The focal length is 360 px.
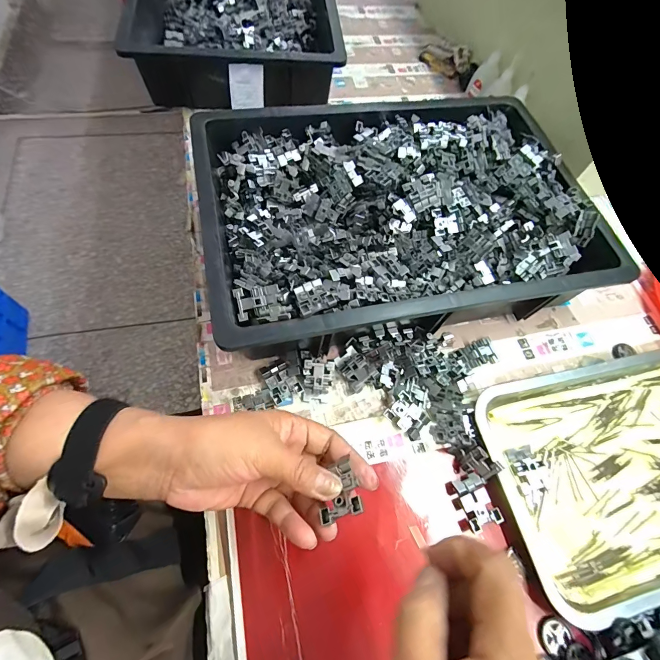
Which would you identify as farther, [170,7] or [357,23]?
[357,23]

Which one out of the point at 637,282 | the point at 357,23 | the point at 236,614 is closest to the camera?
the point at 236,614

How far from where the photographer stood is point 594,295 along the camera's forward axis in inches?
18.79

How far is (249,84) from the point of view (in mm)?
537

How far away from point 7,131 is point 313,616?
7.742 ft

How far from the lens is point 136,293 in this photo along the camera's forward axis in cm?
123.7

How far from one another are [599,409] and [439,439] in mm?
207

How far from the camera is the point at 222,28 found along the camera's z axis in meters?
0.650

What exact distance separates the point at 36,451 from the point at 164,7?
2.760ft

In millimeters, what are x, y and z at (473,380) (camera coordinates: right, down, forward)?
(164, 58, 405)

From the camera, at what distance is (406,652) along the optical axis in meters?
0.172

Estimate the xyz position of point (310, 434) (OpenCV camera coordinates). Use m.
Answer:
(-0.016, 0.084, 0.286)

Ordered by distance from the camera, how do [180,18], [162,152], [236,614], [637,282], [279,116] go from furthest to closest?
[162,152] > [180,18] > [637,282] > [279,116] > [236,614]

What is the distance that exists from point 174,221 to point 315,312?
4.220 feet

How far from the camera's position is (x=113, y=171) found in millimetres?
1569

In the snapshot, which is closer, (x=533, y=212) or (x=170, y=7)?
(x=533, y=212)

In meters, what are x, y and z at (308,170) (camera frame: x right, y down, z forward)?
(-0.028, -0.205, 0.457)

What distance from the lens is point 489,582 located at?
180 mm

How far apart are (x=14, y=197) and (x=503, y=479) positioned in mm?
1967

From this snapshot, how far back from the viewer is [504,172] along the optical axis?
1.461 feet

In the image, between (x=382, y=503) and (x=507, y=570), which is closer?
(x=507, y=570)

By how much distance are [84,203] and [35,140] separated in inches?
21.62

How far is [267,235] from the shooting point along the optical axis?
1.304 ft
